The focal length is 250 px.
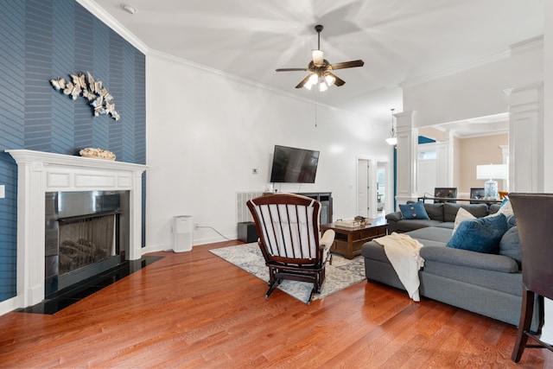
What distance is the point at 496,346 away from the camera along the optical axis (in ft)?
5.76

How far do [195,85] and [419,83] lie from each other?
179 inches

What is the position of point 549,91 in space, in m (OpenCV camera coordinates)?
(1.92, -0.66, 1.78)

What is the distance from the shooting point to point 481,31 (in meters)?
3.64

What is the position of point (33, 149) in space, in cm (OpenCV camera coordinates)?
(-237, -35, 246)

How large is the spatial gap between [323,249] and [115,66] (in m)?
3.72

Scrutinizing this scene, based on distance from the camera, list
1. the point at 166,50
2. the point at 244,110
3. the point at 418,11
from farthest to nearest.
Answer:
the point at 244,110, the point at 166,50, the point at 418,11

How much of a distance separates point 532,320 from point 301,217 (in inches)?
73.4

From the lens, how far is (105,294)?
2600 mm

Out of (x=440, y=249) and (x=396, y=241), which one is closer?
(x=440, y=249)

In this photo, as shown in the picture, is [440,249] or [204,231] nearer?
[440,249]

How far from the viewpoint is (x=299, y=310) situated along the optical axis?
2.26m

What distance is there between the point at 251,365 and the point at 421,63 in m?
5.27

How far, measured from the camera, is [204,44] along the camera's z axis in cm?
400

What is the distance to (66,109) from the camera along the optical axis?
2.83 metres

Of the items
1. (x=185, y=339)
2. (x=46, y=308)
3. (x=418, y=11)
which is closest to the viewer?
(x=185, y=339)

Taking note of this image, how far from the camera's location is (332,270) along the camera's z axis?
10.6ft

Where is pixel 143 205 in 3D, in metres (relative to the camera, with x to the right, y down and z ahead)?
(-2.14, 0.33, 4.04)

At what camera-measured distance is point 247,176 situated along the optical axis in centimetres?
547

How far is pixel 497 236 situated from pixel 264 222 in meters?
2.05

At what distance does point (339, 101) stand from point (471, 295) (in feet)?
18.3

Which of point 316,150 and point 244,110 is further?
point 316,150

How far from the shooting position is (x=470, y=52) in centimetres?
420
